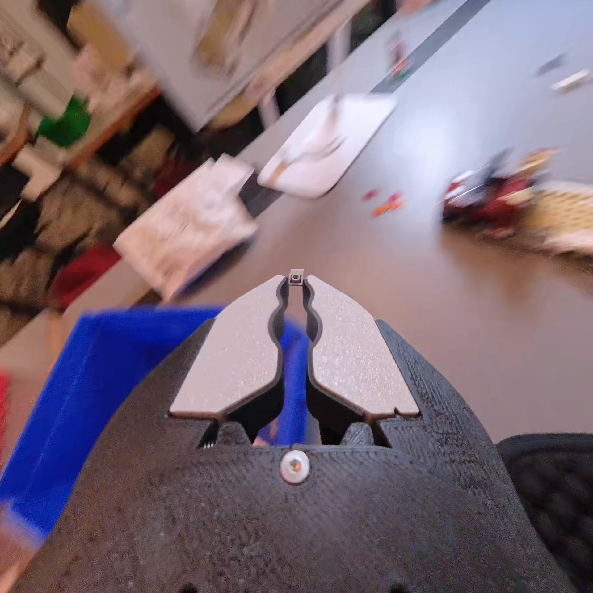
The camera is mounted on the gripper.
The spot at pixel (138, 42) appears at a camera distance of 228 mm.
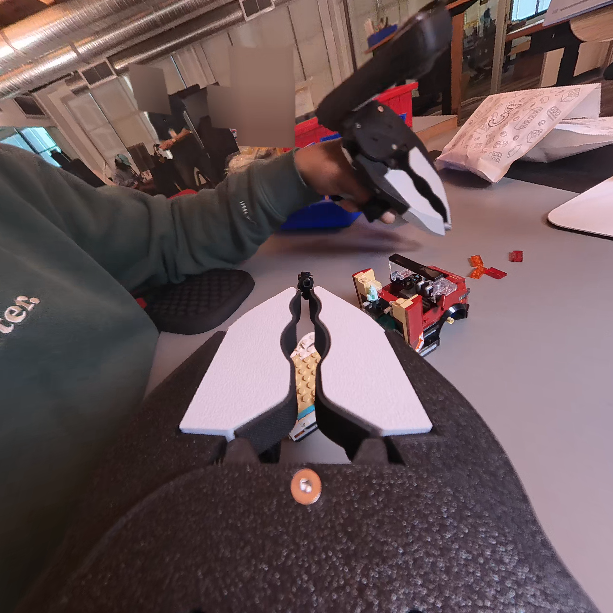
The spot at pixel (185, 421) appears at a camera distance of 65 mm.
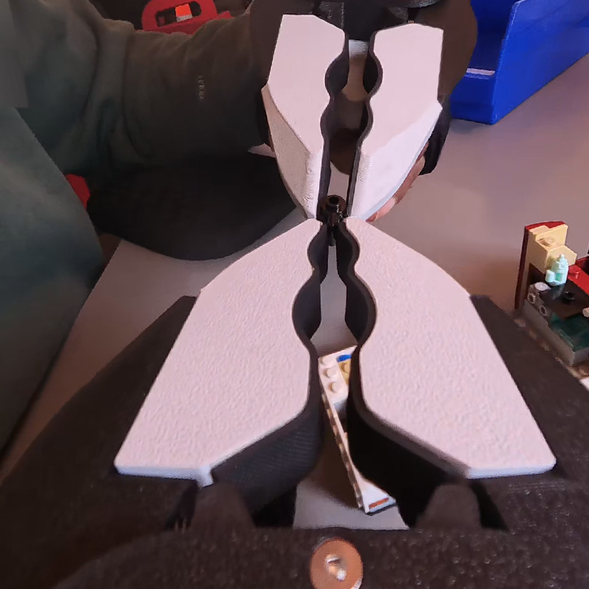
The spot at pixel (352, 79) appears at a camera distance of 194 mm.
